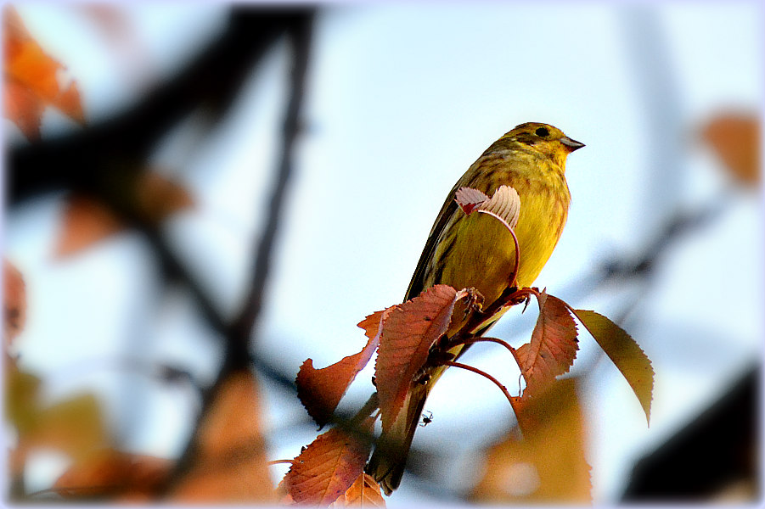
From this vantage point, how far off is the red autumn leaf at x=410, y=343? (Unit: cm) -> 44 centimeters
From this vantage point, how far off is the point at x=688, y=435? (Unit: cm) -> 37 centimeters
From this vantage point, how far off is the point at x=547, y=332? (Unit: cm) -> 45 centimeters
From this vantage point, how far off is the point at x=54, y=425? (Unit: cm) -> 54 centimeters
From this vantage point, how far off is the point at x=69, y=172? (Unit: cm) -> 39 centimeters
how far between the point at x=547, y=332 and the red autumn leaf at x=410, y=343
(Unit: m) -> 0.06 meters
